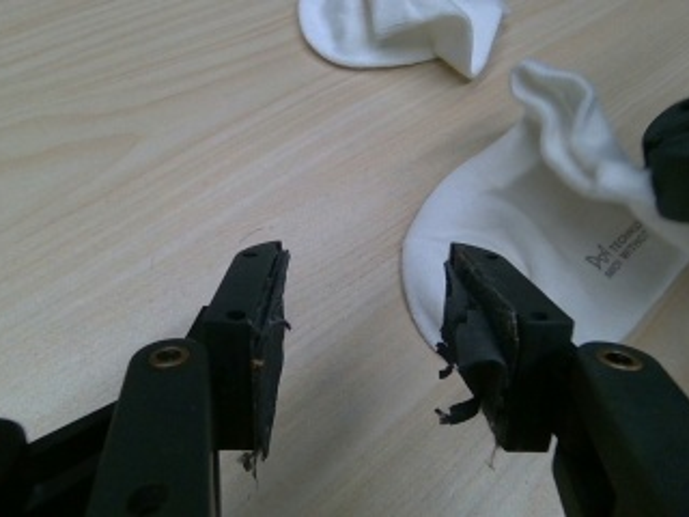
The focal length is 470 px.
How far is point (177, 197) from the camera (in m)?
0.157
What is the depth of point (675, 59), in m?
0.247
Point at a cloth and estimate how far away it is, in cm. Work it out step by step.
Pixel: (362, 33)
Edges: (306, 38), (491, 38)
Span in the image = 491 - 306 = 185 px
Actual span: about 8.3 cm
Depth = focal length * actual span / span in the image = 470 * 8.3 / 185 = 21.1 cm
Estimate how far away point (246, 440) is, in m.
0.067
